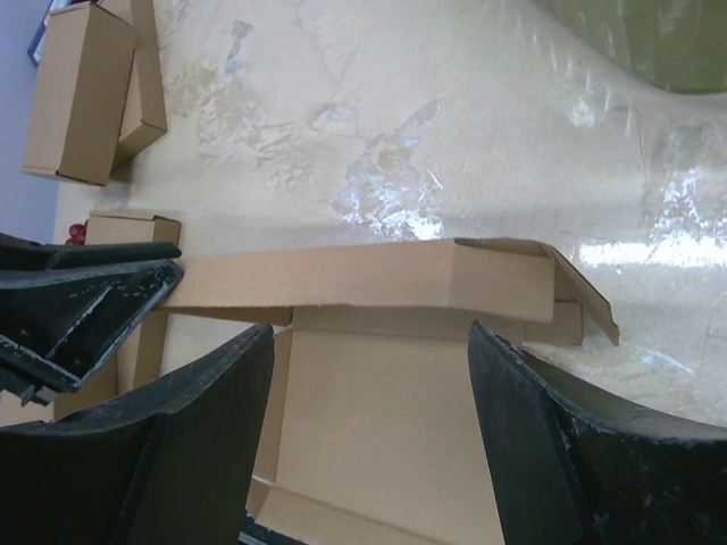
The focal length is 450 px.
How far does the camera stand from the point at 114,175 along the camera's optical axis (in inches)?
21.65

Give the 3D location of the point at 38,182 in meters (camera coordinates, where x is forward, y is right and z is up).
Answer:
(0.622, -0.472, 0.137)

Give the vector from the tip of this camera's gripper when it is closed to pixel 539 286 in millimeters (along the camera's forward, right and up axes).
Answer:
(25, 67, 15)

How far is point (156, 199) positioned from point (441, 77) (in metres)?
0.346

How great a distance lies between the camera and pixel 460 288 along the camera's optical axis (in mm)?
174

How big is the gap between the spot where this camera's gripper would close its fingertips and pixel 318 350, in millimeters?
226

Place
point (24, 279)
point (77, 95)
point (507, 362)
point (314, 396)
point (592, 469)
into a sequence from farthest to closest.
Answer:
point (77, 95)
point (314, 396)
point (24, 279)
point (507, 362)
point (592, 469)

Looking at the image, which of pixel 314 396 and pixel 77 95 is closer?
pixel 314 396

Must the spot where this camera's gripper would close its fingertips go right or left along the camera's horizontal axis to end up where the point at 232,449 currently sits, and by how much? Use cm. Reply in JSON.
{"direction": "left", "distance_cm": 3.2}

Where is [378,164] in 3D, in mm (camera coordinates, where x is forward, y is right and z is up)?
(353, 5, 91)

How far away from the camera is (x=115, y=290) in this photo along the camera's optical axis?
245mm

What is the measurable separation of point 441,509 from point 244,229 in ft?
0.953

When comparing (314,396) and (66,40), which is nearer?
(314,396)

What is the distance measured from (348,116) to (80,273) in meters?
0.235

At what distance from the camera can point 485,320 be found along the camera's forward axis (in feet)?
0.972

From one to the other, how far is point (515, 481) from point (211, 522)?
0.220ft

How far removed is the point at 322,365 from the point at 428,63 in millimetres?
250

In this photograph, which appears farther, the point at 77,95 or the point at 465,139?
the point at 77,95

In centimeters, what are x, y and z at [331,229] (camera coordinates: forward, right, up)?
(37.2, -3.4, 4.1)

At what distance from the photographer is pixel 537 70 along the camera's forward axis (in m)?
0.295

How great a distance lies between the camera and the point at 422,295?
0.586ft

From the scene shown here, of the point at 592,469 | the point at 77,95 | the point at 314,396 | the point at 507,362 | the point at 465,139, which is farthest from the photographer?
the point at 77,95

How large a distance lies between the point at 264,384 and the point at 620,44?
0.785 feet

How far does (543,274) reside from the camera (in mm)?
176

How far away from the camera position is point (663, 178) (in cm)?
25.4

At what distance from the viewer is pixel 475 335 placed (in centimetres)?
13.8

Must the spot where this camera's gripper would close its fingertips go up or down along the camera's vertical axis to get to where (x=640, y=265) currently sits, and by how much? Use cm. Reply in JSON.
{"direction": "up", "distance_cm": 2.6}
